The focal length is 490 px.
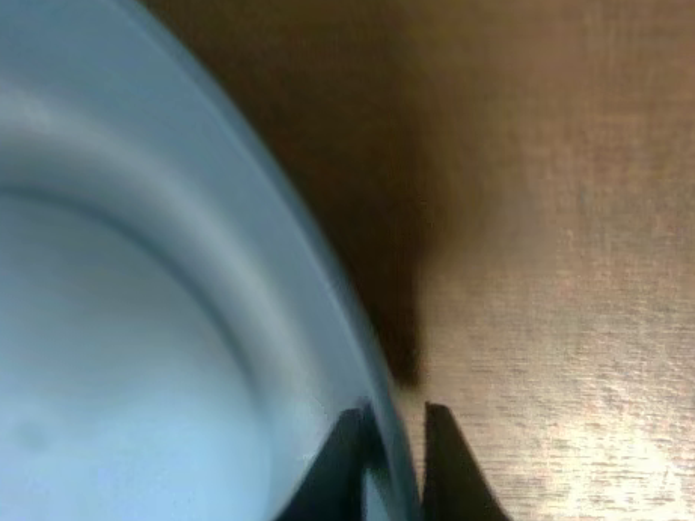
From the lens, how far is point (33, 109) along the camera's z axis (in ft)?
0.368

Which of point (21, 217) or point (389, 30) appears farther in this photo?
point (21, 217)

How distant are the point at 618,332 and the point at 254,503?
3.70 inches

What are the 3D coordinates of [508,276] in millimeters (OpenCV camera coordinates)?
(33, 3, 99)

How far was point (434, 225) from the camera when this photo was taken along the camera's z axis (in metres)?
0.100

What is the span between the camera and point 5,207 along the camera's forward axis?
12.0cm

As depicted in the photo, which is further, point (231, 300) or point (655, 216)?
point (231, 300)

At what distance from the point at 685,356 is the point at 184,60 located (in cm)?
12.0

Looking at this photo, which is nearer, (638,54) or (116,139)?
(638,54)

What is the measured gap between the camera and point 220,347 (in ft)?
0.383

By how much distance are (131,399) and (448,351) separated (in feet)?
0.257

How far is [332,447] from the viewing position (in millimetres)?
76

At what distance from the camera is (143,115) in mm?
106

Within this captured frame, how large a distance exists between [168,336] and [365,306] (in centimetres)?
4.9

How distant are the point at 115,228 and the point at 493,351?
90 mm

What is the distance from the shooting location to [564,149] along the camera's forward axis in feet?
0.301

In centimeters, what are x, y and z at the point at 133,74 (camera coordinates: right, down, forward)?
(-4.4, -3.9, 10.5)

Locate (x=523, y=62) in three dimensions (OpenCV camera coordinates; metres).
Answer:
(0.034, -0.038, 0.090)

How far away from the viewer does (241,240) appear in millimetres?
108

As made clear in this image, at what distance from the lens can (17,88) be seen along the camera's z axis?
112 millimetres

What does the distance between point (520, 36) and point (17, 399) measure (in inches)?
5.74
